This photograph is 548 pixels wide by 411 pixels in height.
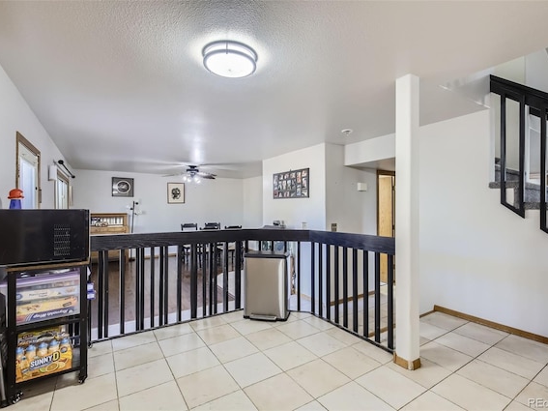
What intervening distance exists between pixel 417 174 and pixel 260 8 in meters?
1.62

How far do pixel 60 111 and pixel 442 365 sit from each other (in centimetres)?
429

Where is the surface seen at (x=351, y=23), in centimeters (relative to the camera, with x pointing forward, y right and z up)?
(154, 43, 101)

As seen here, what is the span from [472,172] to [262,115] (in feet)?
8.00

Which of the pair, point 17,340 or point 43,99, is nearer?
point 17,340

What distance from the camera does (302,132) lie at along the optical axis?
3690 millimetres

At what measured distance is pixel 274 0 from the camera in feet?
4.52

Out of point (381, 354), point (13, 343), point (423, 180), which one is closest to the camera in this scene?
point (13, 343)

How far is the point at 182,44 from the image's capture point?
174 cm

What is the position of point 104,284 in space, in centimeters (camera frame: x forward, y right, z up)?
(276, -164, -77)

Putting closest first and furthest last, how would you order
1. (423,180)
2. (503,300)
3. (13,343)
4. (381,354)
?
(13,343) → (381,354) → (503,300) → (423,180)

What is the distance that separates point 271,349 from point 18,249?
6.57ft

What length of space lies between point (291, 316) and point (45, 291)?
2.29 meters

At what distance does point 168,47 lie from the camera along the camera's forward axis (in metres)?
1.79

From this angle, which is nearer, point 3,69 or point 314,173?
point 3,69

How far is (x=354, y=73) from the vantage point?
2.10 meters

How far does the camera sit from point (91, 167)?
721 centimetres

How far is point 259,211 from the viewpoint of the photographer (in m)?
9.10

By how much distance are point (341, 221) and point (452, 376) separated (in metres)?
2.63

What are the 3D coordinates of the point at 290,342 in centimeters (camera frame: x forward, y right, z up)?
(261, 16, -129)

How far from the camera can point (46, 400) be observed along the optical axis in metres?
1.86

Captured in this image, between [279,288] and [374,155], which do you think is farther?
[374,155]

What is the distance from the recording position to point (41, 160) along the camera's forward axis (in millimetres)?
3383
